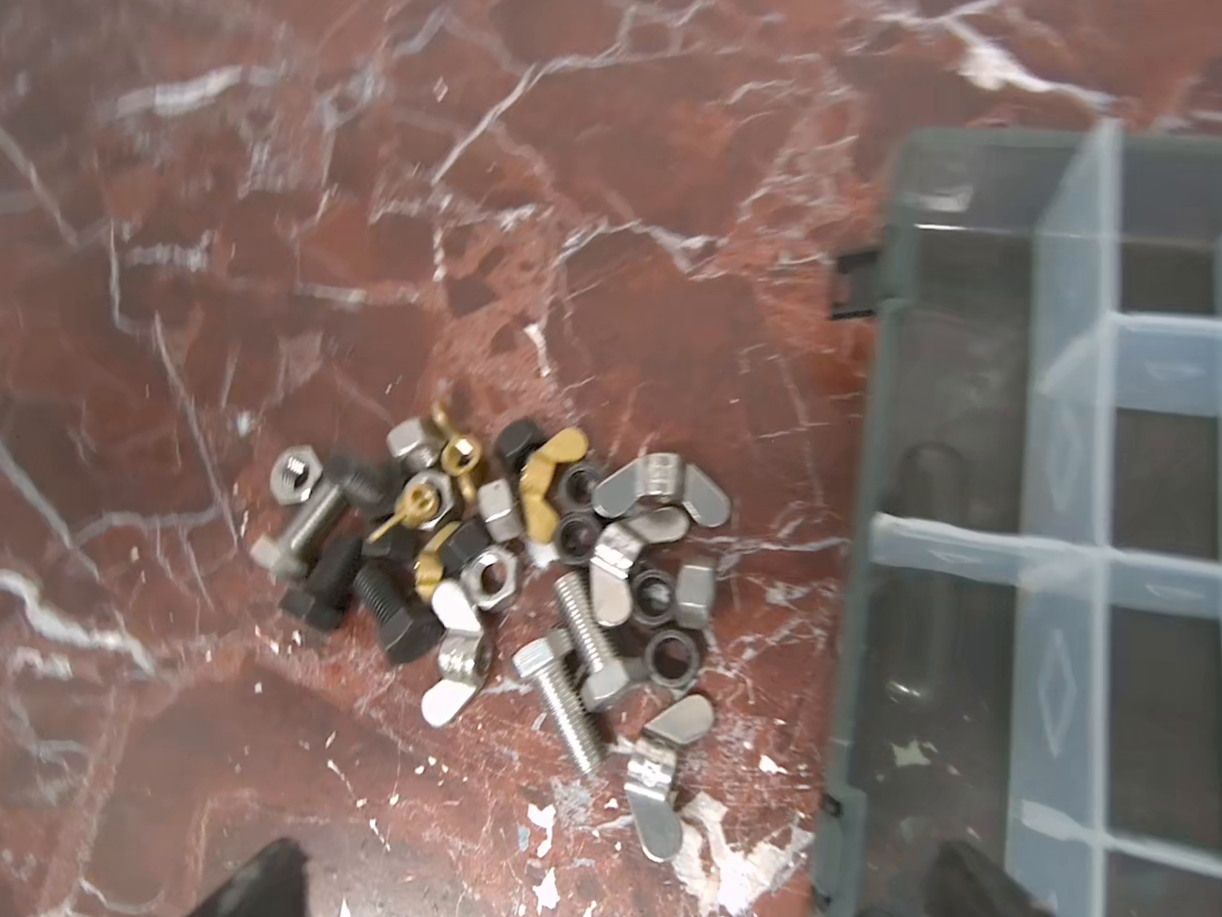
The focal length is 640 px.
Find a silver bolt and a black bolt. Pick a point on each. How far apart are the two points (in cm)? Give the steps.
Silver bolt: at (541, 656), depth ≈ 24.3 cm
Black bolt: at (409, 628), depth ≈ 25.5 cm
Offset in the image plane ≈ 5.5 cm
Depth offset = 25.5 - 24.3 = 1.2 cm
Distance = sqrt(offset in the image plane^2 + depth offset^2) = sqrt(5.5^2 + 1.2^2) = 5.6 cm
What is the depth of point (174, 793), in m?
0.278
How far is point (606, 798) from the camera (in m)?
0.247
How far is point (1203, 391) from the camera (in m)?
0.228
